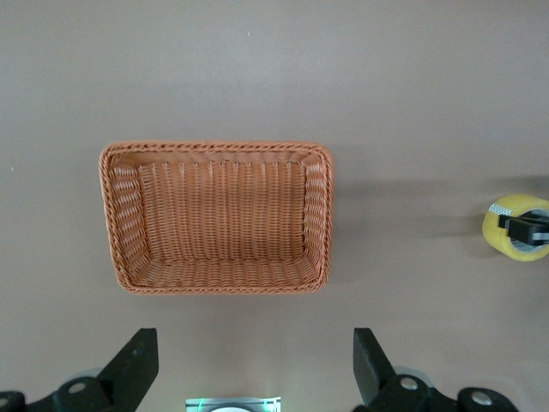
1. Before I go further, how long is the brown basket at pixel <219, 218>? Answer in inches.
Approximately 13.3 inches.
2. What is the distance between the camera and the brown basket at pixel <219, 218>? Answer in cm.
Somewhere near 56.2 centimeters.
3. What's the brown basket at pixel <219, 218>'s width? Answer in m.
Best guess: 0.235 meters.
